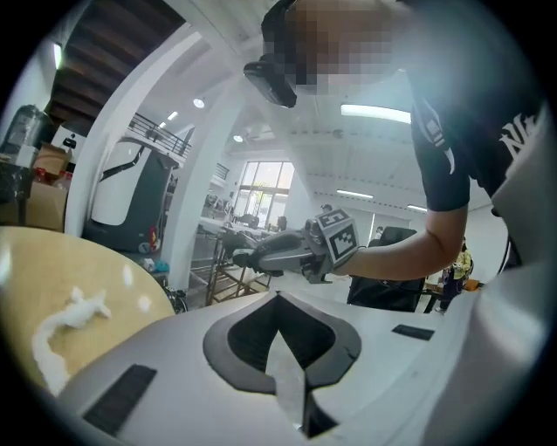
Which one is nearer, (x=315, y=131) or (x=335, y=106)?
(x=335, y=106)

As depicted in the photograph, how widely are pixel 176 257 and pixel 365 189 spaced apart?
496.2cm

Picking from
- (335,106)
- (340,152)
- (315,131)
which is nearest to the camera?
(335,106)

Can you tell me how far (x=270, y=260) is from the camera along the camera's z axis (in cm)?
22.8

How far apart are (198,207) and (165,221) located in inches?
28.29

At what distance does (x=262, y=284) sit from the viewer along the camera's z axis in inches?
58.41

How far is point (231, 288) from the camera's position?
122.7cm

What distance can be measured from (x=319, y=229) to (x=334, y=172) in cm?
394.6

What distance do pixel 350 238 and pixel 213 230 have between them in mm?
1078

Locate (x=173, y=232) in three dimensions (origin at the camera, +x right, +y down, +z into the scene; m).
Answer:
(-0.871, 0.080, 0.926)

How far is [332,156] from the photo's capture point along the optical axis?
9.419ft

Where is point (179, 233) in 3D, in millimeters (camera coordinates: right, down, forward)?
(-822, 87, 948)

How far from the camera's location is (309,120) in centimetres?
196.4

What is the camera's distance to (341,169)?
328.8 cm

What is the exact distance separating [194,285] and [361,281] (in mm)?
1660

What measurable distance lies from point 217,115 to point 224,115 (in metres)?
0.09

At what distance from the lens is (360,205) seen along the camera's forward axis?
16.374 ft

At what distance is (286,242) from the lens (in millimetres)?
288

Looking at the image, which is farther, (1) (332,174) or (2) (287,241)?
(1) (332,174)

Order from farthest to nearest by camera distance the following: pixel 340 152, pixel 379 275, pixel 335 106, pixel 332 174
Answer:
pixel 332 174 > pixel 340 152 > pixel 335 106 > pixel 379 275

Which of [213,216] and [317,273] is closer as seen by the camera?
[317,273]

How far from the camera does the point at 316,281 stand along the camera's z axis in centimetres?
26.5

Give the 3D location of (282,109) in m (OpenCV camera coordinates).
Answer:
(0.064, -1.955, 1.857)
